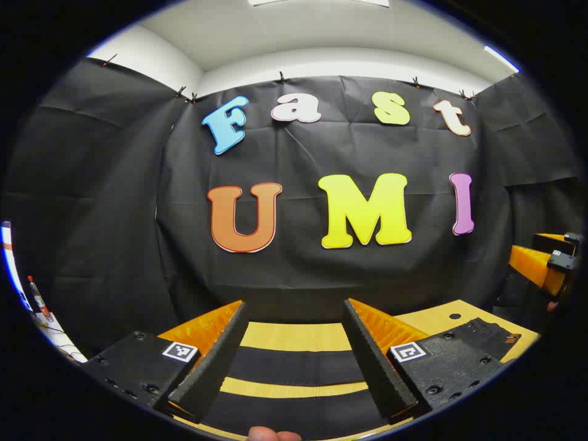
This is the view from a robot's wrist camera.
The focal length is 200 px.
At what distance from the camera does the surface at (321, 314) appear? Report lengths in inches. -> 25.1 in
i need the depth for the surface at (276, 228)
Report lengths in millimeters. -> 688 mm
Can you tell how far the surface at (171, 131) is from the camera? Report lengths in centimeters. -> 76.9 cm
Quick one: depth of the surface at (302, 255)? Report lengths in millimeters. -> 657 mm
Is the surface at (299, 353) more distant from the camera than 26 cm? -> Yes
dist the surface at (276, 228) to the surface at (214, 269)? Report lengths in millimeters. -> 305 mm
